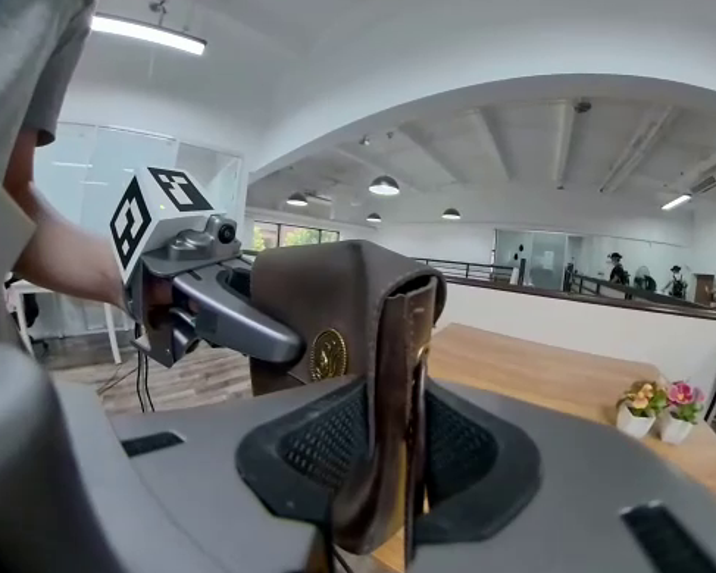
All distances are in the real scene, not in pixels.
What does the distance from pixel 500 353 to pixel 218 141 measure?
3975 millimetres

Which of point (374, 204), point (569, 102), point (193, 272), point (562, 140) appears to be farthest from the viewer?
point (374, 204)

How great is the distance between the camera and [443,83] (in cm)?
103.3

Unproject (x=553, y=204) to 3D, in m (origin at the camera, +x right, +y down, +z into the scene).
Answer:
(5.469, -2.276, 4.520)

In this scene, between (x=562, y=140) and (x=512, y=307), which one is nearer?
(x=512, y=307)

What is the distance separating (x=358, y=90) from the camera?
1574mm

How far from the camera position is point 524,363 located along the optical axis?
65.3 centimetres

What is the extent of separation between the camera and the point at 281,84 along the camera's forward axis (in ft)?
8.504

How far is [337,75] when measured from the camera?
69.73 inches

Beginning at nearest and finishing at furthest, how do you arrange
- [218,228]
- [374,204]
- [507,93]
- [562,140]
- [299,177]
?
[218,228]
[507,93]
[562,140]
[299,177]
[374,204]

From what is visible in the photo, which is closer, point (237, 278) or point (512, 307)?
point (237, 278)

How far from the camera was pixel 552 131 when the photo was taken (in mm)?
2575

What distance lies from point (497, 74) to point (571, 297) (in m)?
1.319

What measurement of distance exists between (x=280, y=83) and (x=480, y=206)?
237.62 inches

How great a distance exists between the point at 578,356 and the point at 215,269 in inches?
46.04

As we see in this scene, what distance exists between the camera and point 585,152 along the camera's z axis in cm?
256.5

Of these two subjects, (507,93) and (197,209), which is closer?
(197,209)

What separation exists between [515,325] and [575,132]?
176.81 inches

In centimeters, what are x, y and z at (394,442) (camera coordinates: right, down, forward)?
(1.6, 8.1, 10.1)

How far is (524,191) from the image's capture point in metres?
4.970

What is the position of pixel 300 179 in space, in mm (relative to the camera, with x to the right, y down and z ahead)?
(-1671, -2921, 5807)

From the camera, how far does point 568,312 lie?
714 mm

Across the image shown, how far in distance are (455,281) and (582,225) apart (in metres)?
6.504
